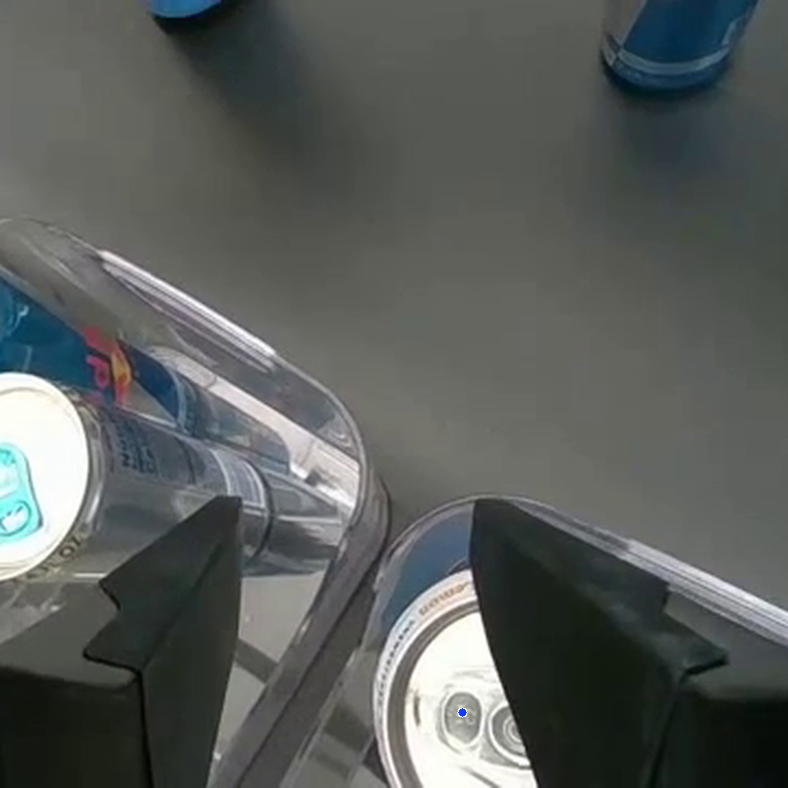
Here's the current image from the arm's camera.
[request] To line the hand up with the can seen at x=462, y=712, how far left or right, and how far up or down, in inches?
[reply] right by 0.9 in / down by 2.1 in
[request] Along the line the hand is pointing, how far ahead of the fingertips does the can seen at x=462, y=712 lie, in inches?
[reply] 0.6 in
